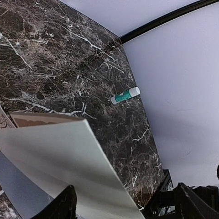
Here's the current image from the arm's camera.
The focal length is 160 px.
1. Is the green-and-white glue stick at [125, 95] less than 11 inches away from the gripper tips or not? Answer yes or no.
no
